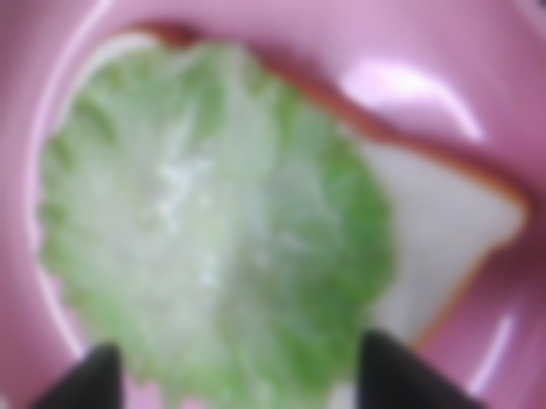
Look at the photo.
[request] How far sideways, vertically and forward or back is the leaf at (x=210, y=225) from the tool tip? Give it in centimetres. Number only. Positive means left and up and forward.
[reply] 0.5, 2.1, 4.4
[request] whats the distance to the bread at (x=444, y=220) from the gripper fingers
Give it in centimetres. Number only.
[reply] 6.4
